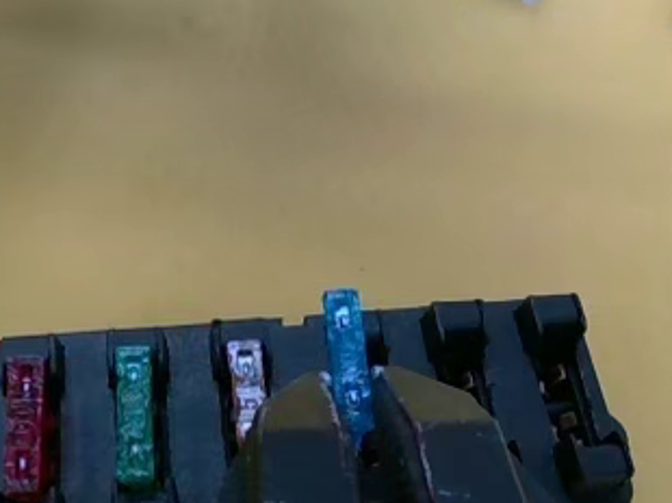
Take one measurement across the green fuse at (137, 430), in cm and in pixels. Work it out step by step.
True size ~ 2.2 cm
Endpoints: (137, 345), (137, 491)
Size in pixels = 491 - 345 = 146 px
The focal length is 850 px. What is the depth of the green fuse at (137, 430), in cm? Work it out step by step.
Depth = focal length * true size / size in pixels = 850 * 2.2 / 146 = 12.8 cm
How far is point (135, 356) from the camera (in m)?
0.125
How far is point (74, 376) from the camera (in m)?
0.128
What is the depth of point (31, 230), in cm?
15.7
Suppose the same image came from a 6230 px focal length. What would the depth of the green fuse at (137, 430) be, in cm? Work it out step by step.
Depth = focal length * true size / size in pixels = 6230 * 2.2 / 146 = 93.9 cm
